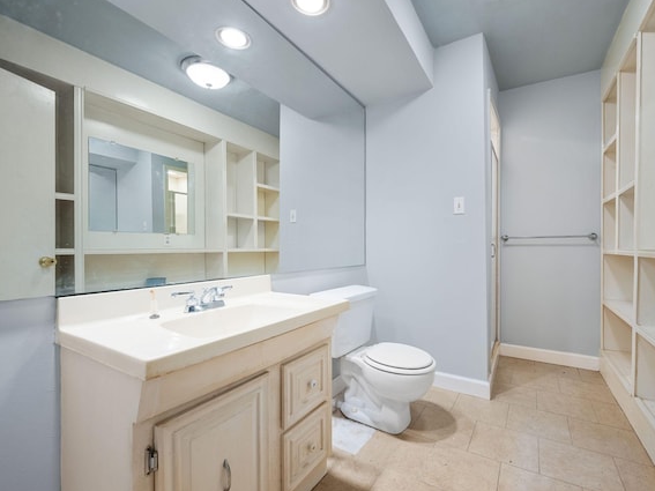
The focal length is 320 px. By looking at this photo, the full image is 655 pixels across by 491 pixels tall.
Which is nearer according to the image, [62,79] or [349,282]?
[62,79]

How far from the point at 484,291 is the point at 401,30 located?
62.1 inches

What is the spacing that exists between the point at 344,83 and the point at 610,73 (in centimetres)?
185

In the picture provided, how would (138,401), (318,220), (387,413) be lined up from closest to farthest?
(138,401)
(387,413)
(318,220)

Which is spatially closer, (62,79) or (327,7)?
(62,79)

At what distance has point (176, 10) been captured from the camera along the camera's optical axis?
130 cm

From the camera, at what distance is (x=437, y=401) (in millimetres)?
1974

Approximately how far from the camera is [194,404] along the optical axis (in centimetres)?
83

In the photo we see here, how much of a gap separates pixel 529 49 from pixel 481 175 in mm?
1044

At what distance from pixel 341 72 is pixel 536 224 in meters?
2.04

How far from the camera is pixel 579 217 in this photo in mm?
2462

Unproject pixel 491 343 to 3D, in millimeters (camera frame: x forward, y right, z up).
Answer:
(2315, 1234, -734)

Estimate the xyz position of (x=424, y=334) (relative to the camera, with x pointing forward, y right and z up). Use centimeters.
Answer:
(221, 69, -63)

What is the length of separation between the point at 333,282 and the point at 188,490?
138 centimetres

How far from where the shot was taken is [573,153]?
247 cm

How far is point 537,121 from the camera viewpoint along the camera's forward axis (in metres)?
2.60

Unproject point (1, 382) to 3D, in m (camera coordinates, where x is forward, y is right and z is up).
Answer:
(0.88, -0.86, -0.36)

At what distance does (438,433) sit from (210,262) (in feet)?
4.75

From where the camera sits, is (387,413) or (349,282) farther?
(349,282)

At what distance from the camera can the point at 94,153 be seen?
106cm

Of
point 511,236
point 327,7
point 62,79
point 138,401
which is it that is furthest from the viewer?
point 511,236

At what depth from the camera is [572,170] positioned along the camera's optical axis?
2480 mm

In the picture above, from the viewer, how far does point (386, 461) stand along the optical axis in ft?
4.79
